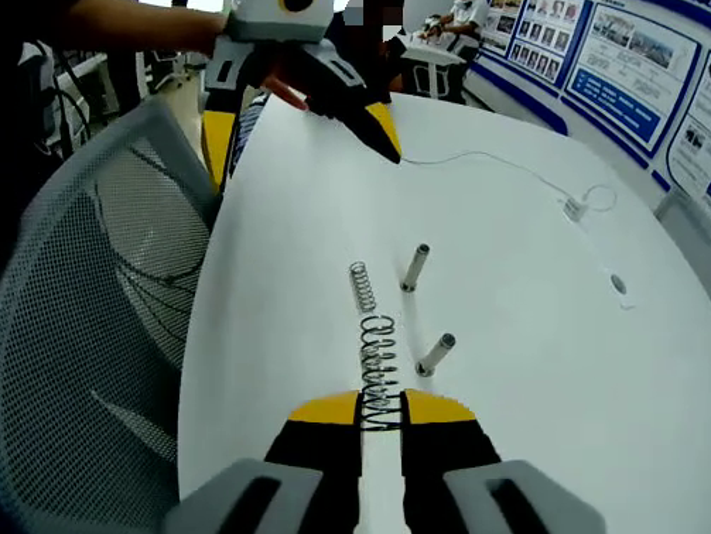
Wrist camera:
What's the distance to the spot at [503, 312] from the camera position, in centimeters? Roughly 29.6 cm
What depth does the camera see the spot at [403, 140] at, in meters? Roughly 0.535 m
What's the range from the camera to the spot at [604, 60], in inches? Roughly 52.9 in
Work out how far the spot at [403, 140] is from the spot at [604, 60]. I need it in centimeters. Roughly 256.8 cm
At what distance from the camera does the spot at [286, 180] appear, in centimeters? Roughly 40.1 cm
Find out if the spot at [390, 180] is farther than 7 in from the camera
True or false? True
